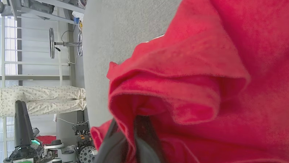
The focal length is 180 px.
(1) Along the viewing direction, how far away is the point at x=41, y=76?
A) 2857 millimeters
B) 4019 millimeters
C) 2031 millimeters
Solution: A
(2) The point at x=104, y=112 is how far from the camera?
A) 193 millimeters
B) 406 millimeters
C) 853 millimeters
Solution: B
(3) Quick one: the point at x=137, y=27 or the point at x=101, y=26, which is farther out from the camera?
A) the point at x=137, y=27
B) the point at x=101, y=26
Solution: B
(4) Distance of the point at x=109, y=42 from camera < 300 millimeters?
A) No
B) Yes
Solution: A
(5) how far away is the point at x=139, y=31 from the camera in this shot
A) 133 millimeters
B) 260 millimeters
Solution: B
